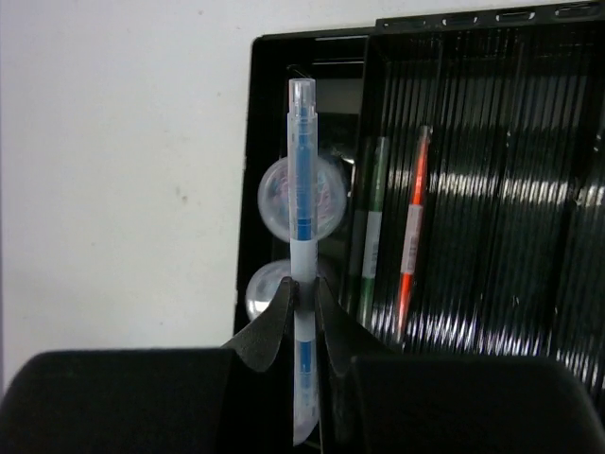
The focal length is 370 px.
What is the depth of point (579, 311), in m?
0.222
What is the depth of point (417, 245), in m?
0.256
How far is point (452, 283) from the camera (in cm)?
25.0
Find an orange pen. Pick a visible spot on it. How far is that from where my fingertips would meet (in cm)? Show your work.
Where the fingertips would meet: pixel (306, 277), depth ≈ 14.9 cm
Orange pen: pixel (414, 212), depth ≈ 25.2 cm
Ahead = object depth - fingertip depth = 25.2 - 14.9 = 10.3 cm
Right of the fingertips ≈ 7.2 cm
Down from the fingertips ≈ -3.2 cm
Distance = √(ahead² + right² + down²) = √(10.3² + 7.2² + (-3.2)²) = 13.0 cm
